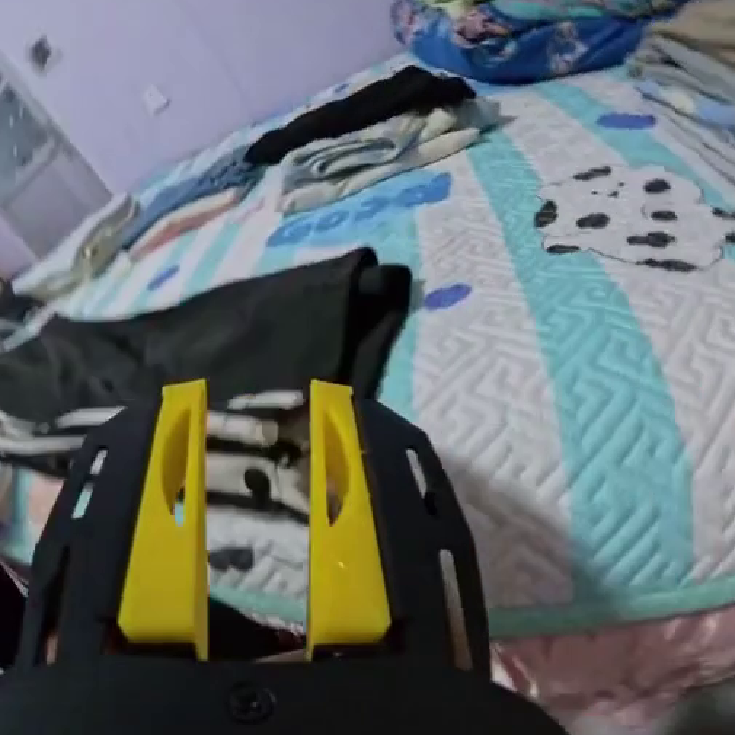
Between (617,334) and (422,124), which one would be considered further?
(422,124)

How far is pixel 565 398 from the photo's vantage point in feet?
0.714

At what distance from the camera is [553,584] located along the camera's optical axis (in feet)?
0.601

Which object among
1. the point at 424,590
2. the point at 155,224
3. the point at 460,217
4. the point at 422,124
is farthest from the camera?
the point at 155,224

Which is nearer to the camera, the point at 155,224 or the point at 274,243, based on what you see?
the point at 274,243

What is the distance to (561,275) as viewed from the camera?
0.295 metres

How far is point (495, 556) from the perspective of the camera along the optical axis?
0.197 m

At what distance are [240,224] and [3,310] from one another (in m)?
0.874

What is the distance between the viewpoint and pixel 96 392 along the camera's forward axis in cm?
41.2

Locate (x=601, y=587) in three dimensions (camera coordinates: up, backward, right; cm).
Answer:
(-10.3, -17.4, 12.3)

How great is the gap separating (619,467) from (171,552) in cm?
20.6

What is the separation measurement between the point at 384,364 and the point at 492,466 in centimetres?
10.7

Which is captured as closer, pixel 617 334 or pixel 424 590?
pixel 424 590

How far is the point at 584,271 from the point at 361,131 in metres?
0.404

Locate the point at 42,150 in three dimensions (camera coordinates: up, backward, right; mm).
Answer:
(1256, -1603, -1688)

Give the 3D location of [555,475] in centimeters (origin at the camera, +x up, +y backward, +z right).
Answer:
(-5.2, -20.0, 9.8)

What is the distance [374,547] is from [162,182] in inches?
74.60

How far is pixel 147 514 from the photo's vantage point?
6.8cm

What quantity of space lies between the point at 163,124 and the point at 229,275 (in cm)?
163.1

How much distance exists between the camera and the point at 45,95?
1378 mm

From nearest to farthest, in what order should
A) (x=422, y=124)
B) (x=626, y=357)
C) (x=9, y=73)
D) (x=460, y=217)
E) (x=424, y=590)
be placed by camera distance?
1. (x=424, y=590)
2. (x=626, y=357)
3. (x=460, y=217)
4. (x=422, y=124)
5. (x=9, y=73)

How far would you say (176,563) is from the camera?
6.1 cm

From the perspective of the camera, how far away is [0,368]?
632 millimetres
